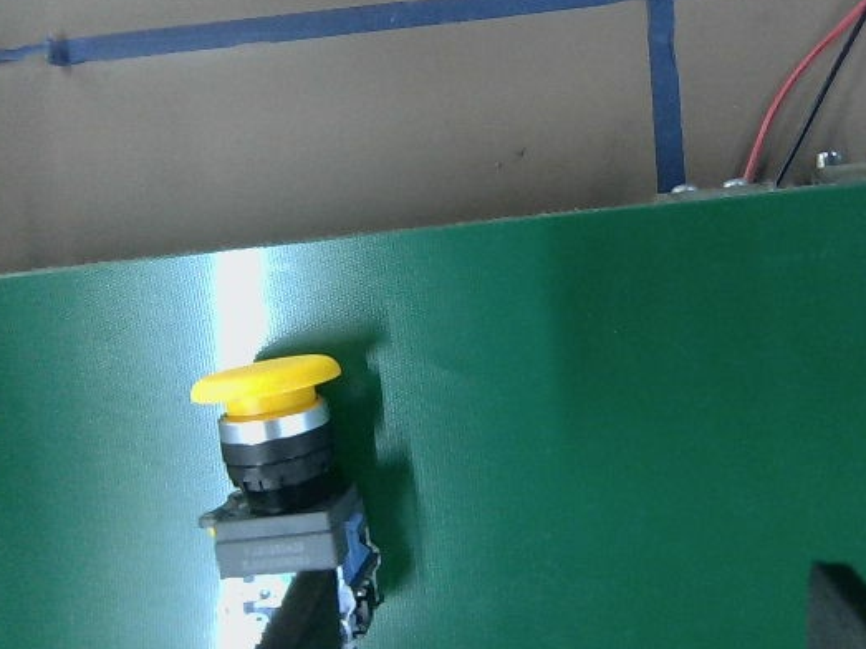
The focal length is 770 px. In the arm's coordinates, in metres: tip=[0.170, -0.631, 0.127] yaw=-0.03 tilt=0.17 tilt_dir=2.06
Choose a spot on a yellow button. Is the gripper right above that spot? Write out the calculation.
Yellow button: at (274, 388)
Spot straight below the gripper: (573, 513)
Error right in the image ≈ -0.081 m
Error up in the image ≈ 0.039 m
Image right, in the arm's axes = (cos(yaw), sin(yaw)) = (cos(-0.03), sin(-0.03)) = (1.000, -0.030)
Image up, in the arm's axes = (-sin(yaw), cos(yaw)) = (0.030, 1.000)
Move = error right × image right + error up × image up = -0.081 × (1.000, -0.030) + 0.039 × (0.030, 1.000) = (-0.080, 0.041) m
New position = tip + move = (0.170, -0.631) + (-0.080, 0.041) = (0.090, -0.590) m
Length of the move = √((-0.080)² + 0.041²) = 0.090 m
Lined up (within 0.02 m)? 0.090 ≥ 0.02, so no
